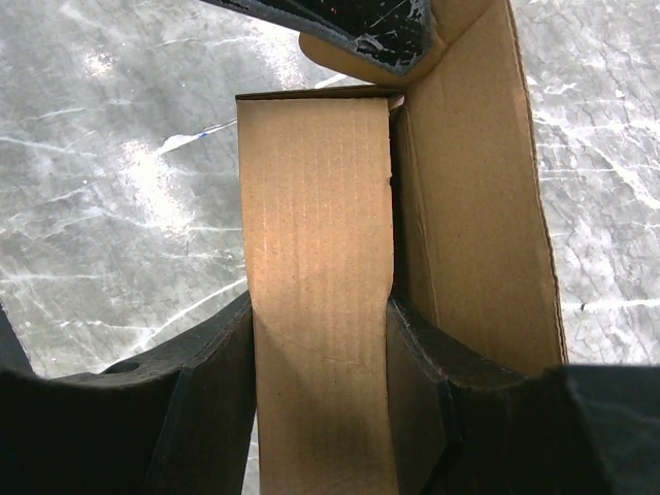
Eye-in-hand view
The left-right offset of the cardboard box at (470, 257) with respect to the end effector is 3.9 centimeters right.
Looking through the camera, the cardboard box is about 10.3 centimeters away.
